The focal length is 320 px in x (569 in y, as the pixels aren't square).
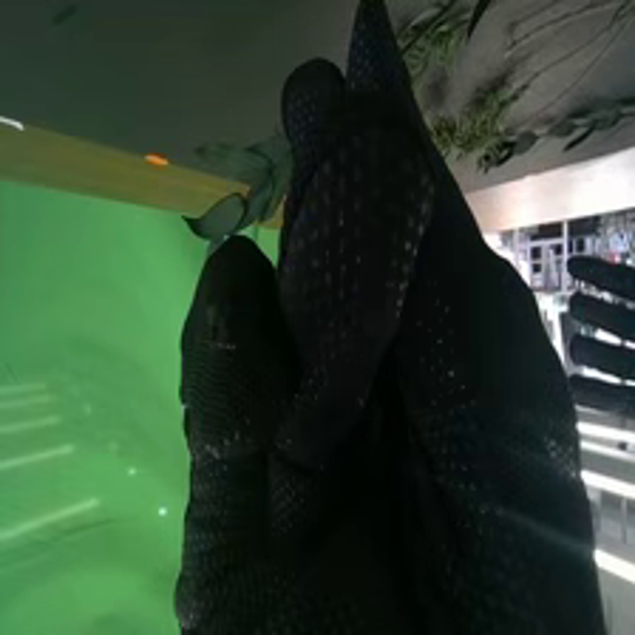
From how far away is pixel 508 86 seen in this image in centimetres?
18.9

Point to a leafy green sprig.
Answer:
[256, 188]
